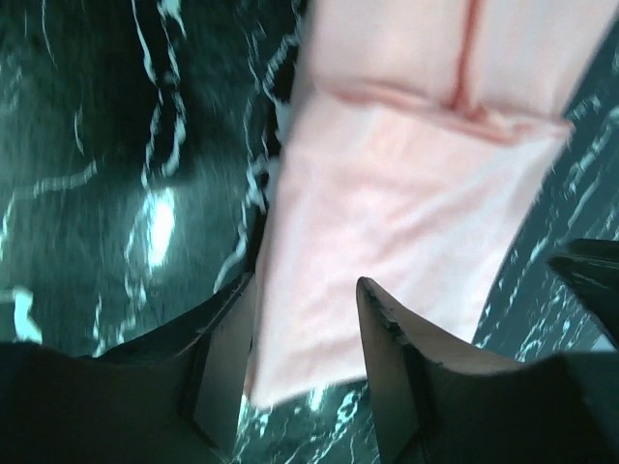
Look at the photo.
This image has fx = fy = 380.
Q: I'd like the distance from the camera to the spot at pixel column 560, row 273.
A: 27.3 cm.
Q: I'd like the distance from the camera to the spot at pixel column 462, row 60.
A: 21.7 cm.
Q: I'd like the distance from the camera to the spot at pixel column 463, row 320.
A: 33.6 cm.
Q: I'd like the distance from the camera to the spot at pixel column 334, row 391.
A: 33.2 cm.
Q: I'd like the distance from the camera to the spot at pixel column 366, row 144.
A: 21.2 cm.
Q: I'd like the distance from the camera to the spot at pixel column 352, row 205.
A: 22.7 cm.
